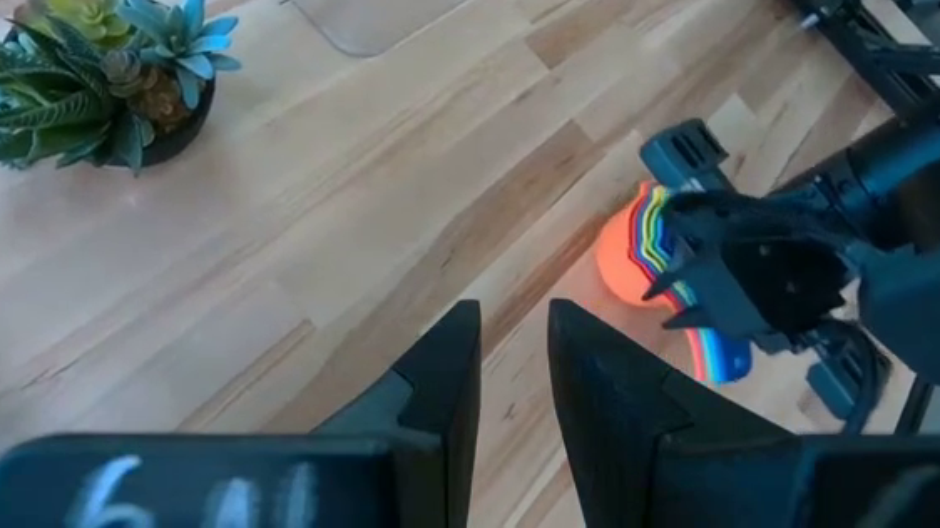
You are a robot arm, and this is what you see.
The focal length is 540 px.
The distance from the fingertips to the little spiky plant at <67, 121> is 25.4 centimetres.
